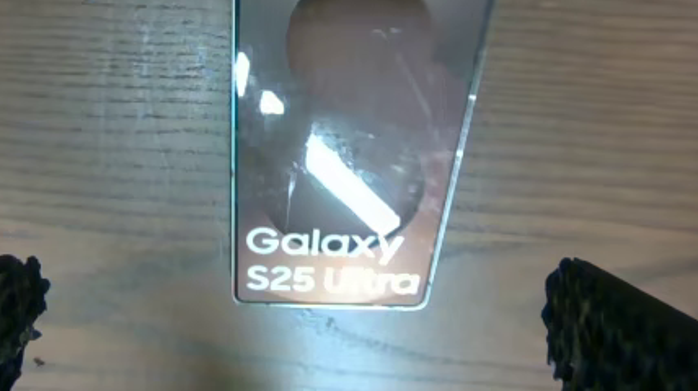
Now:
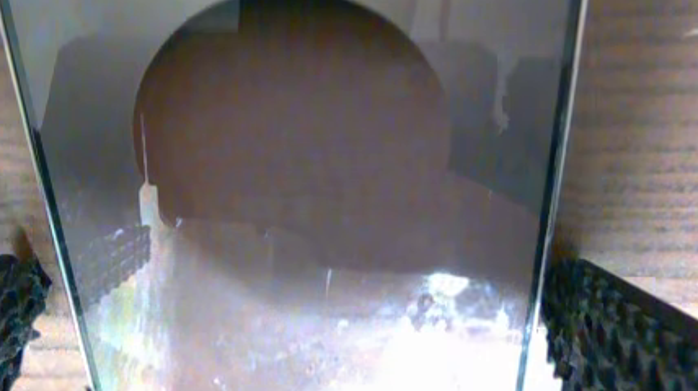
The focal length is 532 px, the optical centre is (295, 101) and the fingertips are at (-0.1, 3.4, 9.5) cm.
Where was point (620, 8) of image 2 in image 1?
out of view
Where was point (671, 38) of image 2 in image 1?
[538, 6]
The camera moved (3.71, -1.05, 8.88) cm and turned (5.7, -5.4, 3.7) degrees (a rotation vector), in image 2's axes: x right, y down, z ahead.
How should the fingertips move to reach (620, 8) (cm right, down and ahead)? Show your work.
In image 1: out of view, so can't triangulate
Depth by eye ≈ 8.0 cm
Right of the camera = (x - centre x) * depth / focal length = (620 - 295) * 8.0 / 532 = 4.9 cm
Down from the camera = (y - centre y) * depth / focal length = (8 - 101) * 8.0 / 532 = -1.4 cm
From the fingertips = (right, down, depth) - fingertips = (4.9, -1.4, 8.0) - (-0.1, 3.4, 9.5) = (5.0, -4.8, -1.5) cm
Between the fingers? no
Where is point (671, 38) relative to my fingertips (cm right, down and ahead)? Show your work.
In image 1: (538, 6)
Lens distortion: small
With the camera's turn undone = (538, 6) rotated by (-5.7, 5.4, -3.7) degrees = (592, 39)
Disparity in x = 592 - 671 = -79 px
Pixels from centre = 592 - 295 = 297 px
Depth = (focal length * move right - pixels from centre * move ahead) / disparity = (532 * 3.71 - 297 * 8.88) / (-79) = (1973.72 - 2637.36) / (-79) = -663.64 / (-79) = 8.4 cm
Right of the camera = (x - centre x) * depth / focal length = (671 - 295) * 8.4 / 532 = 5.9 cm
Down from the camera = (y - centre y) * depth / focal length = (38 - 101) * 8.4 / 532 = -1.0 cm
From the fingertips = (right, down, depth) - fingertips = (5.9, -1.0, 8.4) - (-0.1, 3.4, 9.5) = (6.0, -4.4, -1.1) cm
Between the fingers? no
